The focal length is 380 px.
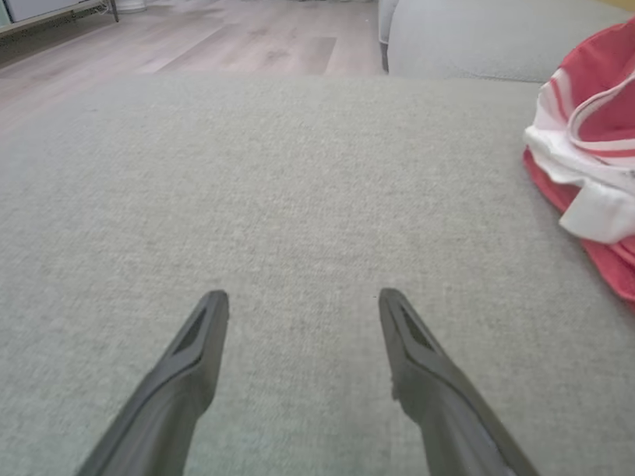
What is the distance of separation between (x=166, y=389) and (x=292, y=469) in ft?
0.207

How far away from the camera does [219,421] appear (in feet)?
0.398

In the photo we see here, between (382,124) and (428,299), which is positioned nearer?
(428,299)

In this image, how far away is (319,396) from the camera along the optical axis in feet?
0.419

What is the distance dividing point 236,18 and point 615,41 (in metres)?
2.817

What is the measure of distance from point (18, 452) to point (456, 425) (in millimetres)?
135

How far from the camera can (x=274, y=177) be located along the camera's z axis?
0.731 ft

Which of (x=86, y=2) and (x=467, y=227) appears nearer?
(x=467, y=227)

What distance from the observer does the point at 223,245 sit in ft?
0.591

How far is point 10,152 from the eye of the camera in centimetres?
26.7

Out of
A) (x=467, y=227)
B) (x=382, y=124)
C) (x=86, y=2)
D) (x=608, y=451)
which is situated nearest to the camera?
(x=608, y=451)

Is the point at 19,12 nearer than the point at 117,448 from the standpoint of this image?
No

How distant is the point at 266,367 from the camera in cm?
13.5

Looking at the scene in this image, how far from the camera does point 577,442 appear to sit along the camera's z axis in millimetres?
117

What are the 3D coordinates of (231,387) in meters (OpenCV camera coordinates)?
(-0.030, 0.053, 0.130)

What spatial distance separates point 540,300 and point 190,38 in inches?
93.72

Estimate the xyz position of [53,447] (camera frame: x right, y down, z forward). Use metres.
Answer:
(-0.086, 0.068, 0.113)

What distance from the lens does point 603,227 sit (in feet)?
0.547

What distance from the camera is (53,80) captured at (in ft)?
5.042

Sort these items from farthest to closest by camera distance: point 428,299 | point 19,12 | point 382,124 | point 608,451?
point 19,12
point 382,124
point 428,299
point 608,451

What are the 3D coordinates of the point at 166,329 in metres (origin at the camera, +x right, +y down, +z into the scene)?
(-0.060, 0.036, 0.147)

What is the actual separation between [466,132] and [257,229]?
0.539 feet

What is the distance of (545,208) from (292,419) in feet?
0.537
